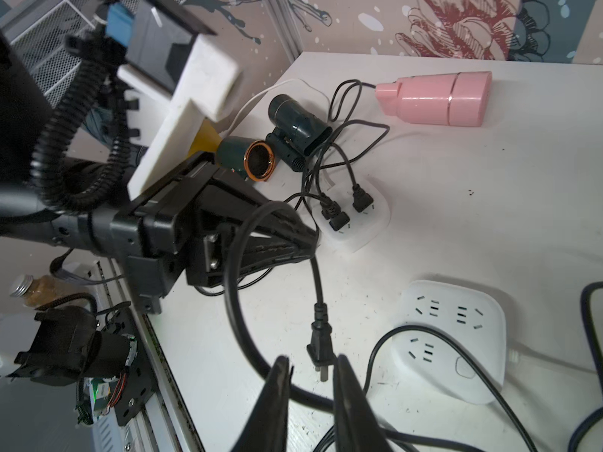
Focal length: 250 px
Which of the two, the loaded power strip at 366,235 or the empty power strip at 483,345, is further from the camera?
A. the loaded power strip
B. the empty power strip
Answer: A
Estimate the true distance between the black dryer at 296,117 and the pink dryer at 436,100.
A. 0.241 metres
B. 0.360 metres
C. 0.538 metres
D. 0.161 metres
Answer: A
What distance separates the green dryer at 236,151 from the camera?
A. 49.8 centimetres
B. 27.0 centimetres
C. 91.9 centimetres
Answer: A
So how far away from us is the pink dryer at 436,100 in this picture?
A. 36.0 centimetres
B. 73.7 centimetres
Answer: A
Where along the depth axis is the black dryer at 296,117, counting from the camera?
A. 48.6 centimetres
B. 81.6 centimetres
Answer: A
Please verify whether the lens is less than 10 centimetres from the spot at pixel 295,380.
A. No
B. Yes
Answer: A
